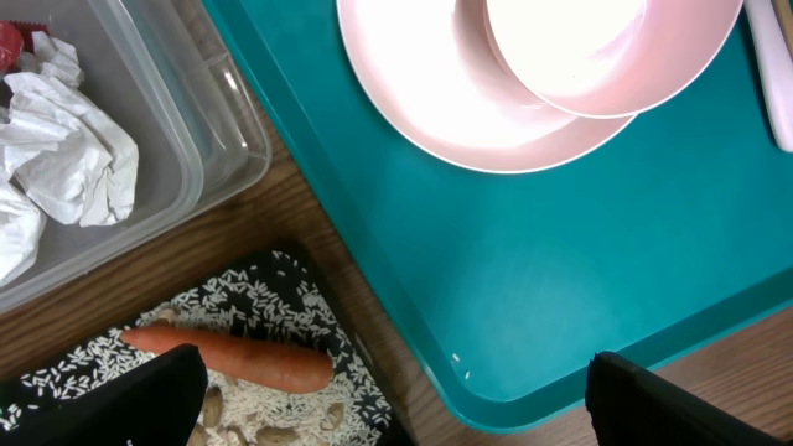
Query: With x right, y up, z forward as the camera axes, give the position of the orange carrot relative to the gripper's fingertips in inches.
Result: (-2.5, -2.2, 5.9)
